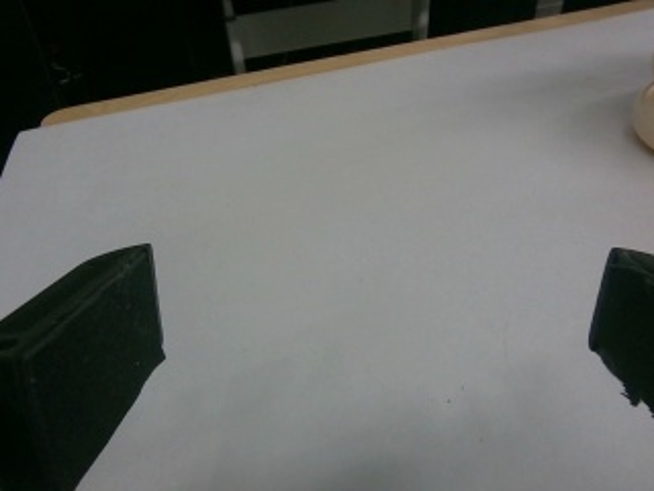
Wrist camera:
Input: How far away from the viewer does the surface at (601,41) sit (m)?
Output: Looks like 0.444 m.
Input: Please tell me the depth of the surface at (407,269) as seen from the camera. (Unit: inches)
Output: Roughly 8.5 in from the viewpoint.
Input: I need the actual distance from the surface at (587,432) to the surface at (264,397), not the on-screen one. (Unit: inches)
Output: It's about 4.5 in.
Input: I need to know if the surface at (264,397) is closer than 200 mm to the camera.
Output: Yes.
